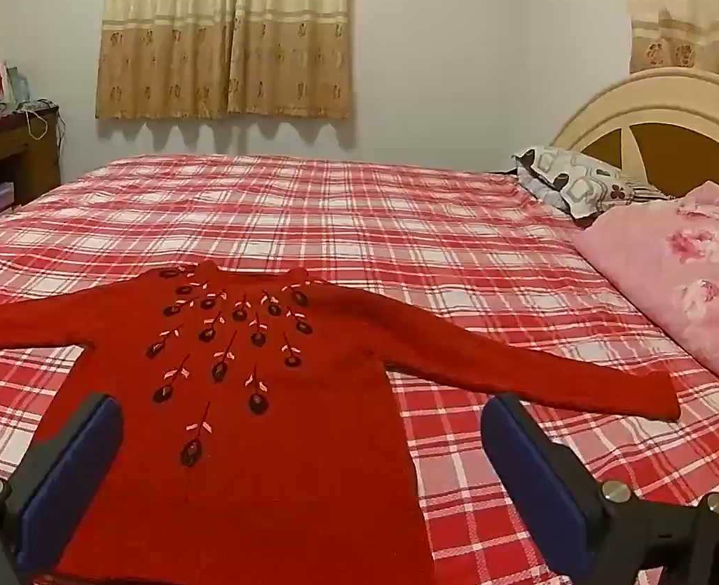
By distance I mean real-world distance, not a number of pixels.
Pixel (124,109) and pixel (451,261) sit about 212 cm from each other.
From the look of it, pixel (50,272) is 58 cm from the camera.
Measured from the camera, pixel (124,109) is 198 cm away.
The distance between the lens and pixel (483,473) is 35 cm.
